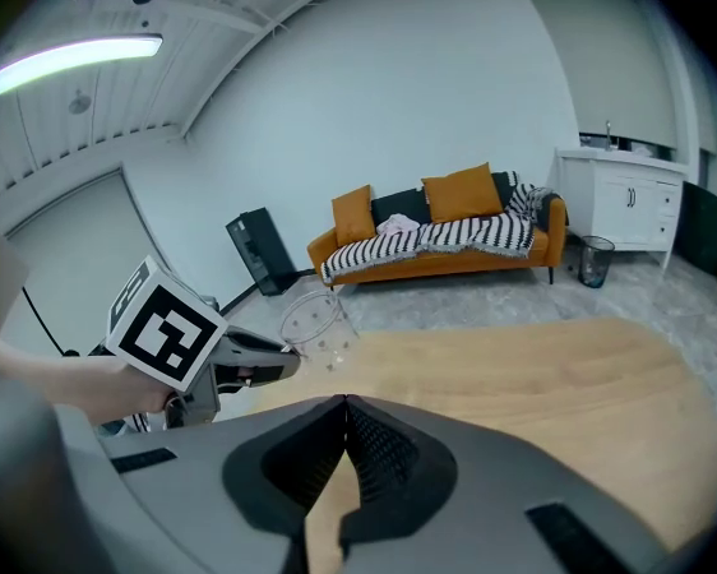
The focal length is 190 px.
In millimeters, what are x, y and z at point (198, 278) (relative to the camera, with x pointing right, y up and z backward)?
(-2163, 150, -2152)

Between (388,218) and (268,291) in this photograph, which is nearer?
(388,218)

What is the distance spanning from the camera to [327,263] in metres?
1.496

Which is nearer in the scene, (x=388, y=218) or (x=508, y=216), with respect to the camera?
(x=508, y=216)

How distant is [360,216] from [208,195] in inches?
94.08

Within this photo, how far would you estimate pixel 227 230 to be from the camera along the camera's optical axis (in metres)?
2.023

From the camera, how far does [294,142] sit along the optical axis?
1.631 metres

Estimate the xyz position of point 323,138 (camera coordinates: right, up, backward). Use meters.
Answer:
(-0.306, 1.380, -1.545)

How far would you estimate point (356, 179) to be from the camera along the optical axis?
1.671m

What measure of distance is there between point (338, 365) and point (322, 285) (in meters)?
1.903

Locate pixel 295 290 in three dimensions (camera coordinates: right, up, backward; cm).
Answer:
(-76.3, -3.4, -226.0)

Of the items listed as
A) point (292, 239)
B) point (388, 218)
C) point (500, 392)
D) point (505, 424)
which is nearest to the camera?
point (505, 424)

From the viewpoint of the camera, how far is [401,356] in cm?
39.7

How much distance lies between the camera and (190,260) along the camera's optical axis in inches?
81.62

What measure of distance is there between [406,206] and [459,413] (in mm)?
1596

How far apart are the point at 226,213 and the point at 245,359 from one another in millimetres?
3101

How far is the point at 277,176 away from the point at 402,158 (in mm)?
1334

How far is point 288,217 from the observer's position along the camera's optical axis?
2138mm

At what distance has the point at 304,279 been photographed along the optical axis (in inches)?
97.18

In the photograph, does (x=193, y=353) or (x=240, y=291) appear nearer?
(x=193, y=353)

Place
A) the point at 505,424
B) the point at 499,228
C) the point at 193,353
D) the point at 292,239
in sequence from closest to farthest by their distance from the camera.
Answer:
the point at 193,353 → the point at 505,424 → the point at 499,228 → the point at 292,239

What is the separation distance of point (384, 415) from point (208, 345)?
5.01 inches

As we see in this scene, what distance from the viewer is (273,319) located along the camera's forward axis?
70.31 inches
